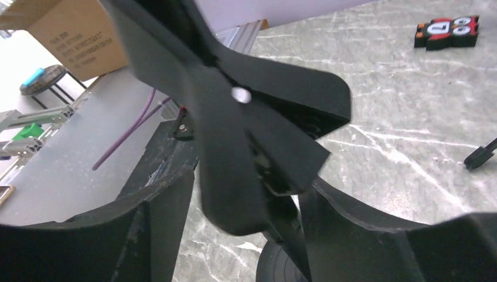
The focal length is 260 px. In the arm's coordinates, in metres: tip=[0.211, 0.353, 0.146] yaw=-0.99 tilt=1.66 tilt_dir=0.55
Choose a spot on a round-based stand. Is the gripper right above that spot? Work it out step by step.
Round-based stand: pixel (276, 268)
Where the gripper would land: (295, 257)
Offset right in the image ≈ -0.015 m
Offset up in the image ≈ -0.012 m
Image right, in the arm's axes = (cos(yaw), sin(yaw)) = (cos(-0.99), sin(-0.99)) = (0.549, -0.836)
Image up, in the arm's axes = (-sin(yaw), cos(yaw)) = (0.836, 0.549)
Move = offset right · image right + offset up · image up = -0.015 · (0.549, -0.836) + (-0.012) · (0.836, 0.549) = (-0.018, 0.006) m
New position = tip + move = (0.211, 0.353) + (-0.018, 0.006) = (0.193, 0.359) m
Length of the move = √((-0.018)² + 0.006²) = 0.019 m
Lined up (within 0.02 m)? 0.019 < 0.02, so yes
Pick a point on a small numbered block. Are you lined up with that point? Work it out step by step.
Small numbered block: pixel (446, 32)
Where the gripper would land: (295, 257)
Offset right in the image ≈ 0.246 m
Offset up in the image ≈ 0.254 m
Image right, in the arm's axes = (cos(yaw), sin(yaw)) = (cos(-0.99), sin(-0.99)) = (0.549, -0.836)
Image up, in the arm's axes = (-sin(yaw), cos(yaw)) = (0.836, 0.549)
Move = offset right · image right + offset up · image up = 0.246 · (0.549, -0.836) + 0.254 · (0.836, 0.549) = (0.347, -0.066) m
New position = tip + move = (0.211, 0.353) + (0.347, -0.066) = (0.558, 0.287) m
Length of the move = √(0.347² + (-0.066)²) = 0.353 m
Lined up (within 0.02 m)? 0.353 ≥ 0.02, so no
